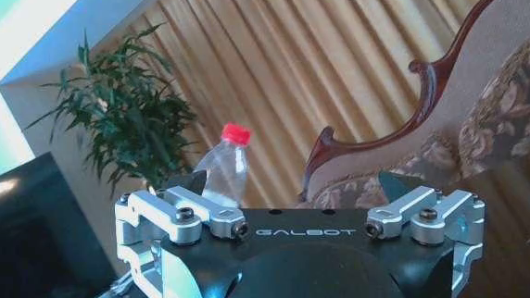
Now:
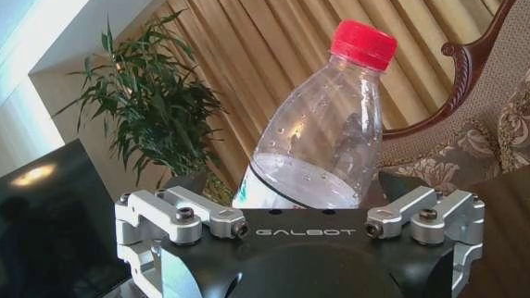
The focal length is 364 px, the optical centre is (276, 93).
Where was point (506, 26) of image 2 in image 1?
[466, 46]
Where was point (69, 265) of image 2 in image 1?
[37, 283]
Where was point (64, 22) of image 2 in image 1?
[38, 33]
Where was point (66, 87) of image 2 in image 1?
[38, 99]
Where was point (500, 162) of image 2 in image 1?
[461, 172]
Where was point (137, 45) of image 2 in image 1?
[114, 58]
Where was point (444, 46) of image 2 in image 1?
[411, 64]
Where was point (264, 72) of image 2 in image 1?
[240, 86]
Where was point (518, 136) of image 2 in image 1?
[476, 148]
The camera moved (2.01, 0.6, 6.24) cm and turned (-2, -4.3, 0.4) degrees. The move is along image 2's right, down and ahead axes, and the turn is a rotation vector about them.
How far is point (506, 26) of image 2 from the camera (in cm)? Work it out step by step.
Match in image 1: (466, 46)
Lens distortion: small
Without the rotation = (466, 46) rotated by (2, 4.3, -0.4) degrees = (503, 29)
Shift in x = 503 − 506 = -3 px, too small to triangulate
Depth by eye ≈ 149.3 cm
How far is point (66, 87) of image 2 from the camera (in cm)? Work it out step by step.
Match in image 1: (38, 99)
Lens distortion: small
Without the rotation = (38, 99) rotated by (2, 4.3, -0.4) degrees = (75, 88)
Shift in x = 75 − 66 = 9 px, too small to triangulate
Depth by eye ≈ 268.5 cm
